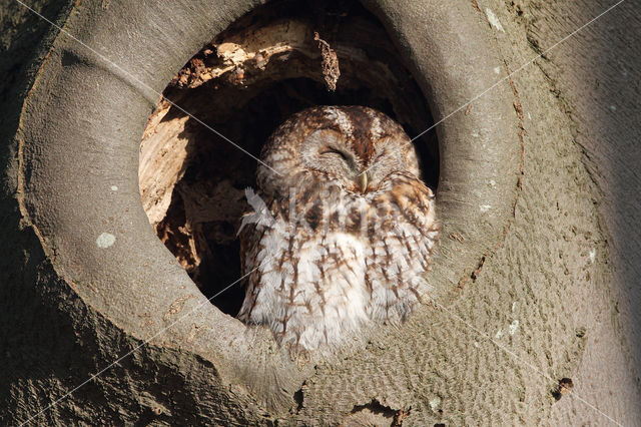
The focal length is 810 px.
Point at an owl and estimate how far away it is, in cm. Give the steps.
Pixel: (336, 229)
Edge pixels: (307, 349), (362, 108)
Size in the image = sqrt((362 - 307)^2 + (349 - 108)^2) = 247 px
Real size: about 21.0 cm
Depth = focal length * real size / size in the image = 810 * 21.0 / 247 = 68.9 cm
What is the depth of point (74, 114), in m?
0.566
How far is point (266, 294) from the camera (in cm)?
66.6
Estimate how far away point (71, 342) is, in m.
0.563
